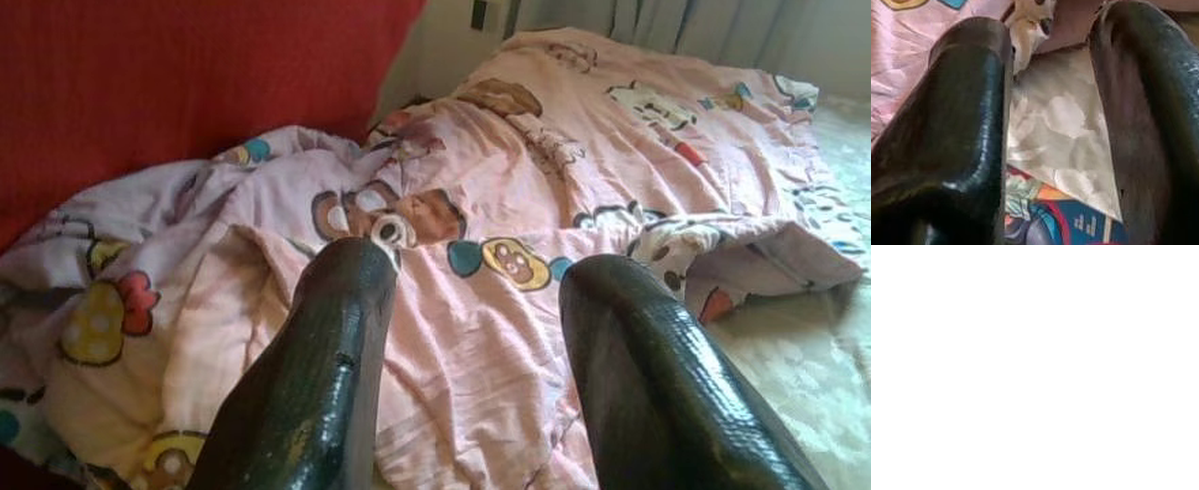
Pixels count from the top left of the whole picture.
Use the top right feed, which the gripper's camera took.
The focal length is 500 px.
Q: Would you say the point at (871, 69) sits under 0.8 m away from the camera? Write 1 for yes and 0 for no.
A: 1
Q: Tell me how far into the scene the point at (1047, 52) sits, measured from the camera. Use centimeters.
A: Roughly 50.9 cm.
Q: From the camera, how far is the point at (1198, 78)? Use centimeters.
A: Roughly 7.3 cm.
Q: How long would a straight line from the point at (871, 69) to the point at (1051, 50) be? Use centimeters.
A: Roughly 17.2 cm.
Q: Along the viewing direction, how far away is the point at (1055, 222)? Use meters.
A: Roughly 0.390 m.
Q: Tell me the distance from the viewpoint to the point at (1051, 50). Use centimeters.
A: Roughly 50.1 cm.
